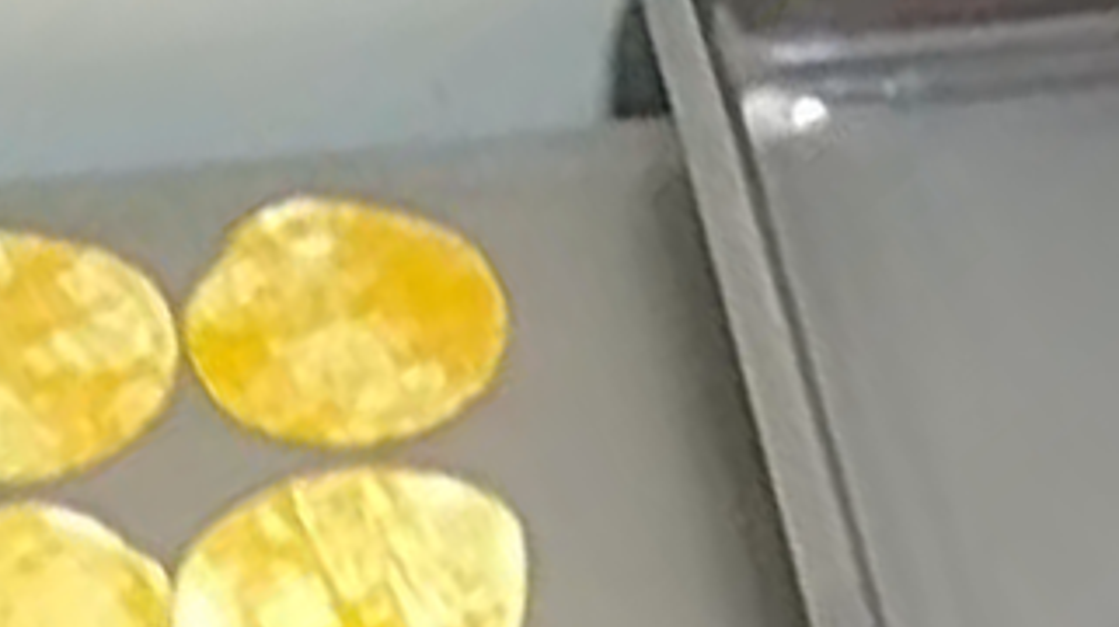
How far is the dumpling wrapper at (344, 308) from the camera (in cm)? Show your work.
Edges: (181, 322), (509, 322)
True span ≈ 8.8 cm
Apparent span = 509 − 181 = 328 px
Focal length ≈ 2800 px
Depth = focal length × true span / apparent span = 2800 × 8.8 / 328 = 75.1 cm
